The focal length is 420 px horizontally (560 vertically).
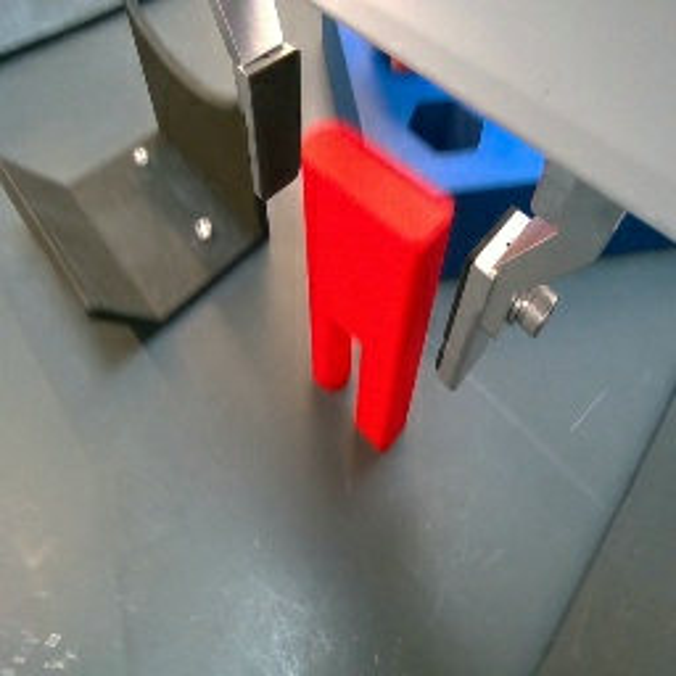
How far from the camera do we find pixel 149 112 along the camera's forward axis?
0.322m

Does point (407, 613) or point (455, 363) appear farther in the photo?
point (407, 613)

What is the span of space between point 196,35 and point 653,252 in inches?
15.18

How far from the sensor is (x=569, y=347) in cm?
22.2

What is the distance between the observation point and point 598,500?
0.603ft

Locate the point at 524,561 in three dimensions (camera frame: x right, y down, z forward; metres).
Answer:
(0.082, 0.070, 0.172)

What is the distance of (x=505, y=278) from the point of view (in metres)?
0.101

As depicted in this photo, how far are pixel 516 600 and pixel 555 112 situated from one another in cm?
15.2

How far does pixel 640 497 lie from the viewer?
0.563ft

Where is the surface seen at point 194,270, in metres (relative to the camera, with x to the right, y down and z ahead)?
(-0.078, -0.030, 0.238)

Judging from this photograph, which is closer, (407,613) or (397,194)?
(397,194)

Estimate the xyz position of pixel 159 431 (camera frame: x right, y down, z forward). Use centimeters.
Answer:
(-8.2, 3.3, 19.9)

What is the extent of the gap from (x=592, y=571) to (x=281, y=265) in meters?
0.189

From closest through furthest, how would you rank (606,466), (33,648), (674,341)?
1. (33,648)
2. (606,466)
3. (674,341)

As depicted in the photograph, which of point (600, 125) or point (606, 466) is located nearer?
point (600, 125)

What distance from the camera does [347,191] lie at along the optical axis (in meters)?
0.125

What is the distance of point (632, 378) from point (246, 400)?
19.9 centimetres

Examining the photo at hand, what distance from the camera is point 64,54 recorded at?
362 millimetres

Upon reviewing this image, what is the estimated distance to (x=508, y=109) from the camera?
0.069 metres

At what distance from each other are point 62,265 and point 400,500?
18.0 centimetres

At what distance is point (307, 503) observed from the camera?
0.603 feet

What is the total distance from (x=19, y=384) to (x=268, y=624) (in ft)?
0.521

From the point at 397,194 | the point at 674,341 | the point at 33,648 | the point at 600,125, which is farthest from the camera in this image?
the point at 674,341
